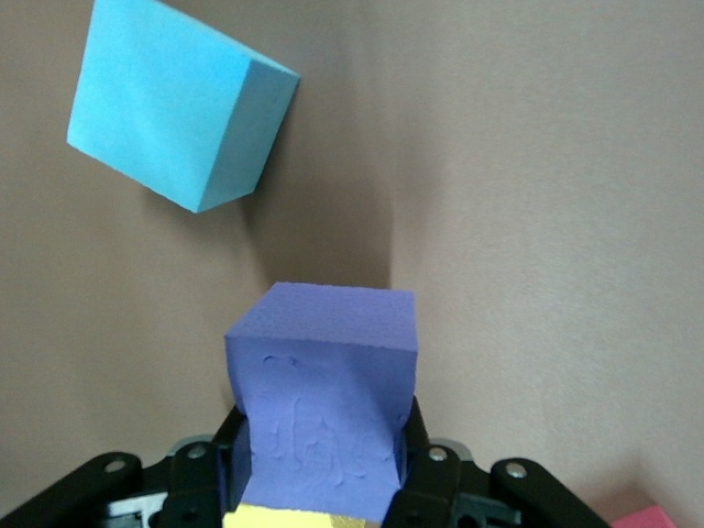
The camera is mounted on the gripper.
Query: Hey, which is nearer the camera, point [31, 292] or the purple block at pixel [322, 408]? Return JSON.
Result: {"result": "purple block at pixel [322, 408]"}
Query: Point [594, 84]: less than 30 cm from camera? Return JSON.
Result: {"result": true}
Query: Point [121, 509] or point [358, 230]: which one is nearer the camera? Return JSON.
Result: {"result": "point [121, 509]"}
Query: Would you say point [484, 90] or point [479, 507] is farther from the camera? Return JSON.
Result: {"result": "point [484, 90]"}
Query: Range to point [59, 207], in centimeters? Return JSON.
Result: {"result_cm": 24.0}
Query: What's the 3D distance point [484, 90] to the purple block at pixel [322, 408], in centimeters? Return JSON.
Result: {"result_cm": 14.8}
